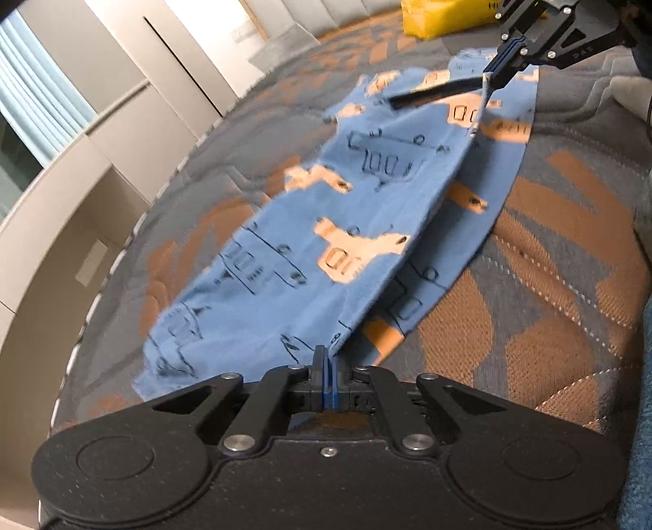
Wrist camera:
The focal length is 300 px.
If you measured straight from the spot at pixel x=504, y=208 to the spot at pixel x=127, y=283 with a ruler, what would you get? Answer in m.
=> 0.533
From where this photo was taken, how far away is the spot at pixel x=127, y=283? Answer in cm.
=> 43.6
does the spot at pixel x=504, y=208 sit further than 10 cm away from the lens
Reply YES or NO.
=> YES
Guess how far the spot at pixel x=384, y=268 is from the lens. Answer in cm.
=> 18.0
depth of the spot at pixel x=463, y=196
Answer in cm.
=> 20.5
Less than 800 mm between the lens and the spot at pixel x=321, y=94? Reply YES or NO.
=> YES
